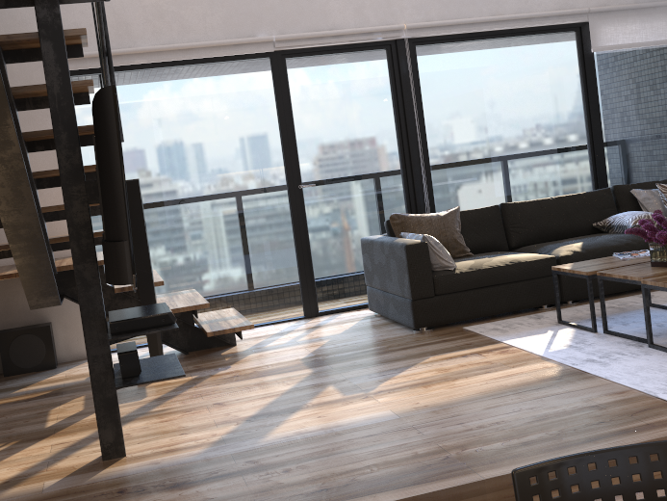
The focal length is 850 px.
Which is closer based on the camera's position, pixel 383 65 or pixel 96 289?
pixel 96 289

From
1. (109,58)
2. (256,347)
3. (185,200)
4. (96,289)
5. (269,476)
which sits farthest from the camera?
(185,200)

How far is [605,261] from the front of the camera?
5.10 metres

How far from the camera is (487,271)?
5.56 meters

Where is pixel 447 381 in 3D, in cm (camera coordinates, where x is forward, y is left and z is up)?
(425, -56, -64)

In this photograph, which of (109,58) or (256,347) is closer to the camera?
(109,58)

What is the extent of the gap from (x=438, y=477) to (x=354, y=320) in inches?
128

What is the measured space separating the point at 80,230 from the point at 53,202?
257 cm

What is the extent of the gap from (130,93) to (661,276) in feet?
12.6

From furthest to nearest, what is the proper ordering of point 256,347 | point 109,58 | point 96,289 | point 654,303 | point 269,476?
point 256,347
point 654,303
point 109,58
point 96,289
point 269,476

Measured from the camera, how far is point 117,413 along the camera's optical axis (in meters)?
3.68

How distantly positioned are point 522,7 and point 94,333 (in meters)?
4.71

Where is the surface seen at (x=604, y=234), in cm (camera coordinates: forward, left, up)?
(629, -200, 12)

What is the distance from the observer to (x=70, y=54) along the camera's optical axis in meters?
3.84

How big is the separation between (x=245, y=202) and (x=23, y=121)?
1672 mm

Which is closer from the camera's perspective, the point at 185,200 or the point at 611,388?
the point at 611,388

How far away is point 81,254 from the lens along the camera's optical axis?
11.8 ft

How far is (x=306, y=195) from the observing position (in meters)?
6.56

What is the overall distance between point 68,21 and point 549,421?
4.35 m

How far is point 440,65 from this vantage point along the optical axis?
6.79 meters

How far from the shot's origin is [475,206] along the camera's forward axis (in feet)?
22.8

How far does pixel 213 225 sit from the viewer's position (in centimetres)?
637

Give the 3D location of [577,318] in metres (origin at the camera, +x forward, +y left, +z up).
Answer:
(5.28, -1.51, -0.42)
